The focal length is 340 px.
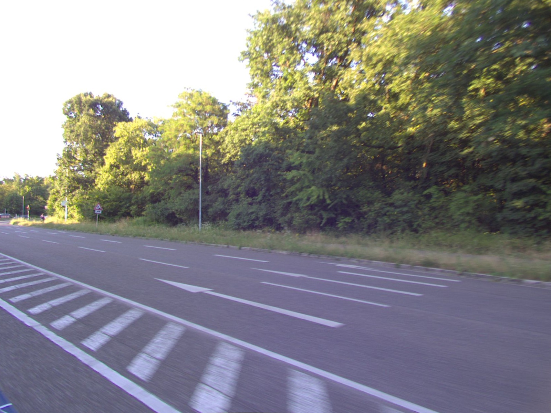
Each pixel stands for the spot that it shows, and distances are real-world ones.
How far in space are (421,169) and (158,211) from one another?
24.2 metres

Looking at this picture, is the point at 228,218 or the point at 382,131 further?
the point at 228,218

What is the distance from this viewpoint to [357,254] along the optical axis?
14.2 m

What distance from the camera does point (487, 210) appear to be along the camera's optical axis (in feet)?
62.3

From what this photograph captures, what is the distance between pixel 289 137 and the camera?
25.4 meters

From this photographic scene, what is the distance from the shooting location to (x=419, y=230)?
18.7m

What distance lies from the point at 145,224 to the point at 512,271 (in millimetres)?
32957

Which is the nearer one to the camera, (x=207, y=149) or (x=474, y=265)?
(x=474, y=265)

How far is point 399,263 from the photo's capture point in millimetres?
12638

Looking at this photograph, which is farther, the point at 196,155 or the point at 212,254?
the point at 196,155

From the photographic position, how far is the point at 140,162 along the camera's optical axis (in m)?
48.8

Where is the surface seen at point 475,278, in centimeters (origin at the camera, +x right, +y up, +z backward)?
(594, -211, -1076)

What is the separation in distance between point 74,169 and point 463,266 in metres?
58.4

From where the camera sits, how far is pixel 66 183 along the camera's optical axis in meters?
50.6

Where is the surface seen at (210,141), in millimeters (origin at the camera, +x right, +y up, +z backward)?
(-6895, 6607, -35776)

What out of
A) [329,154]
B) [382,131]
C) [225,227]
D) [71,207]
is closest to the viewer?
[382,131]

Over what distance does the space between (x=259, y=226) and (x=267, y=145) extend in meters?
5.82

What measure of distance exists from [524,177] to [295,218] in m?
11.9

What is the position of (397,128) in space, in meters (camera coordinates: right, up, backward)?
(6.28, 3.93, -18.35)

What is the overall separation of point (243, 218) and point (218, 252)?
31.3ft

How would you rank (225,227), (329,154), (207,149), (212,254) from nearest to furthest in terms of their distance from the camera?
(212,254)
(329,154)
(225,227)
(207,149)

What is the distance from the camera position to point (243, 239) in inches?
812

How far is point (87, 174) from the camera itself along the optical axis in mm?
53688
